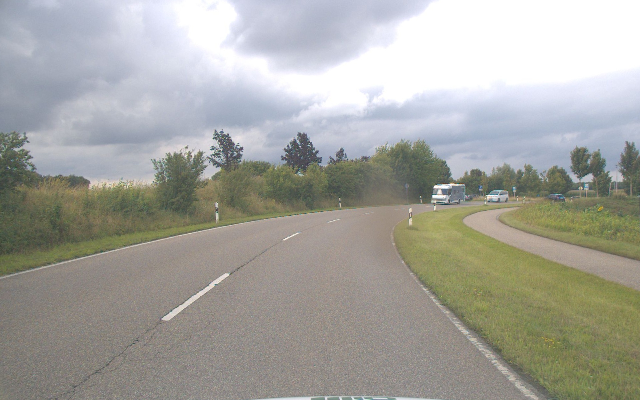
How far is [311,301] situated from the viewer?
25.7 ft

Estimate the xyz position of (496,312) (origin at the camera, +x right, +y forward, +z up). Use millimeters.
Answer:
(2246, 7070, -1445)

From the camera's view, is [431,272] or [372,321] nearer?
[372,321]

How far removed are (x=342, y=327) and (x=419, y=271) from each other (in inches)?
194

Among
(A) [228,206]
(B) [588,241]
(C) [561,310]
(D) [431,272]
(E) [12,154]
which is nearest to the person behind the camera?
(C) [561,310]

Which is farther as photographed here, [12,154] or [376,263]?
[12,154]

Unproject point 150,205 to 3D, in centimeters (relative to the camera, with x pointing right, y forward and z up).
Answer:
(-818, 2527, -40)

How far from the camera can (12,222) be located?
1375 cm

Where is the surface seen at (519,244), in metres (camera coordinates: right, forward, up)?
(6.72, 18.63, -1.56)

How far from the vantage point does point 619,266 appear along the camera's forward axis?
12770 mm

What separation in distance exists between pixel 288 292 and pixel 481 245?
10.1 metres

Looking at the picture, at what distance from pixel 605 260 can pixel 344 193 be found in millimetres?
47925

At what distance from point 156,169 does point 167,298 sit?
74.5 feet

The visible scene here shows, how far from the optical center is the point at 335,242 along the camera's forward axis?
1787 cm

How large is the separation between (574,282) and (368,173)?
5692 cm

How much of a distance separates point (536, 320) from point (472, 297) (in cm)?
130

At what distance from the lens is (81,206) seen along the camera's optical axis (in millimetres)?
20437

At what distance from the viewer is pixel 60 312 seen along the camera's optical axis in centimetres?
675

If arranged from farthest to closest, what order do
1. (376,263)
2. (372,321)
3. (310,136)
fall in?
(310,136)
(376,263)
(372,321)

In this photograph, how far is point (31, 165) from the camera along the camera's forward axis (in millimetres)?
16183

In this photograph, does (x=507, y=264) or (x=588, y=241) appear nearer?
(x=507, y=264)

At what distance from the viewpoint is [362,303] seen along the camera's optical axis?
7.78m

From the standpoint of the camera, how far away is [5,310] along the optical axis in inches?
259
